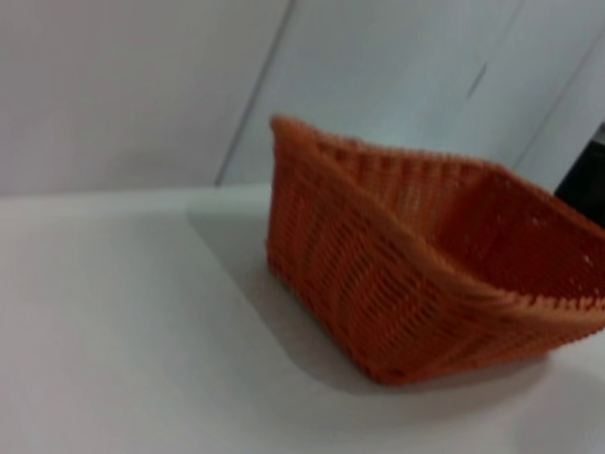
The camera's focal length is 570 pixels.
[INFO] estimated depth of pixel 228,326 (centimeters): 31.7
[INFO] lens-to-pixel 363,342 distance (centimeters): 31.3
[INFO] far object pixel 541,137 vs pixel 68,153: pixel 541,137
[INFO] pixel 475,355 depth from viewpoint (centimeters): 31.4
[INFO] pixel 527,267 z-depth (centimeters): 48.8
